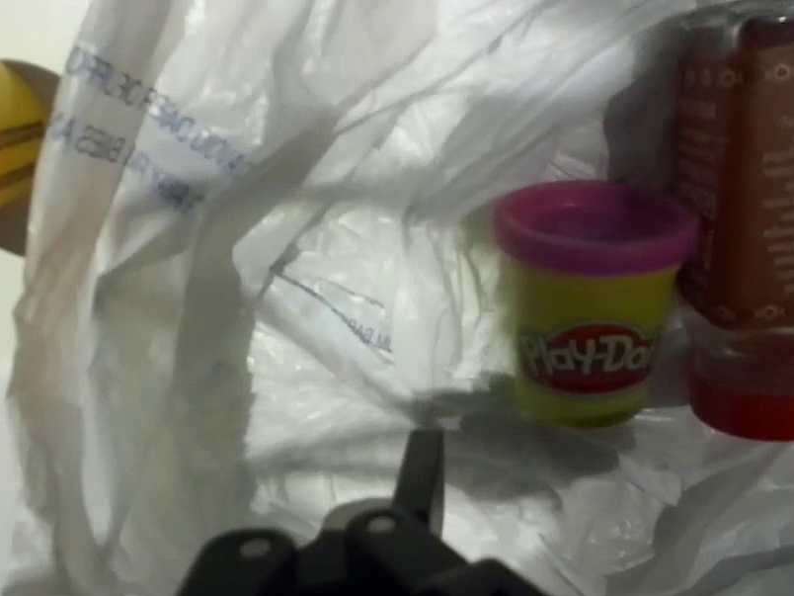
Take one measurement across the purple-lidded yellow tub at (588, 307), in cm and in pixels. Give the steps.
Real size ≈ 6.6 cm
Opposite edges: (595, 180), (595, 426)
Apparent size = 426 - 180 = 246 px
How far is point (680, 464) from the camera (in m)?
0.237
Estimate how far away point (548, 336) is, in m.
0.181
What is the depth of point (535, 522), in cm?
24.4
